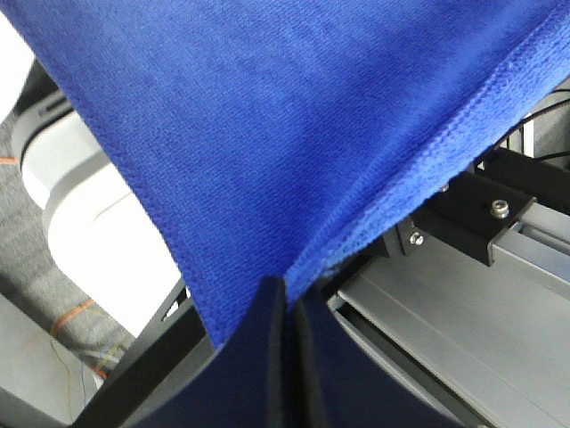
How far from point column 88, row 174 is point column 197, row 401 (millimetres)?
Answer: Roughly 379 mm
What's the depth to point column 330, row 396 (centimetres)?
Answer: Roughly 6.7 cm
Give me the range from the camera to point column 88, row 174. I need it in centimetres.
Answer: Roughly 40.3 cm
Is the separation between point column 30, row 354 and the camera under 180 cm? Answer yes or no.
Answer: Yes
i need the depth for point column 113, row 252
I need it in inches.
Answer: Roughly 16.7 in
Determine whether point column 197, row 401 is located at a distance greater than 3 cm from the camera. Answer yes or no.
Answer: Yes
